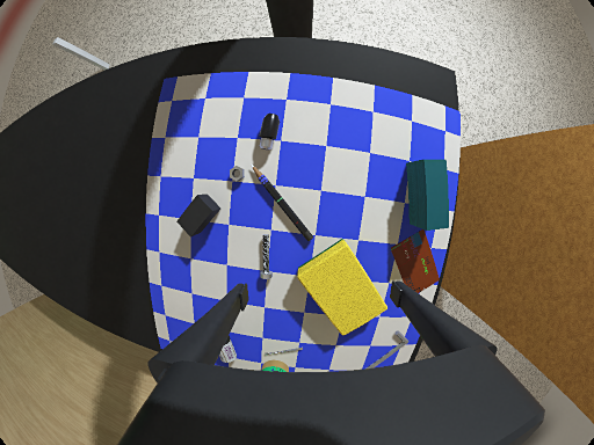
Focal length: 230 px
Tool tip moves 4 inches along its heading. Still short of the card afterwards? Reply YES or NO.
YES

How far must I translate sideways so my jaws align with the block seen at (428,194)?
4.9 inches to the right

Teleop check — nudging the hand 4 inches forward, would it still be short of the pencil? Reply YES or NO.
YES

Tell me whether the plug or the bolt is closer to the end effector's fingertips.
the bolt

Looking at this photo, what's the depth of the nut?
about 10.3 inches

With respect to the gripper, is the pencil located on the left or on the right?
left

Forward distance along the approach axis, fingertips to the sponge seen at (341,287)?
about 4.5 inches

